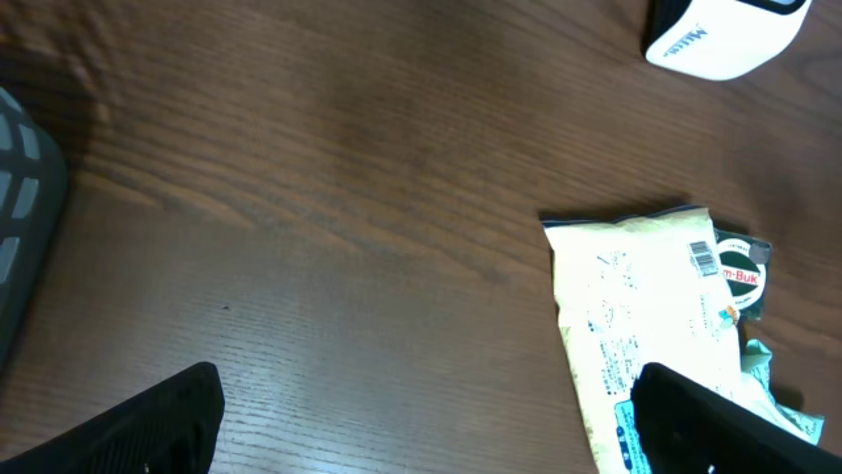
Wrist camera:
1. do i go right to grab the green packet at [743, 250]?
yes
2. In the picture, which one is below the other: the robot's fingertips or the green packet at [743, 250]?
the robot's fingertips
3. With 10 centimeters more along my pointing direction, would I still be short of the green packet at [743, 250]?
yes
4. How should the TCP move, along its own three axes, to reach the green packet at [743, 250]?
25.1 centimeters right, then 8.3 centimeters down, then 22.4 centimeters forward
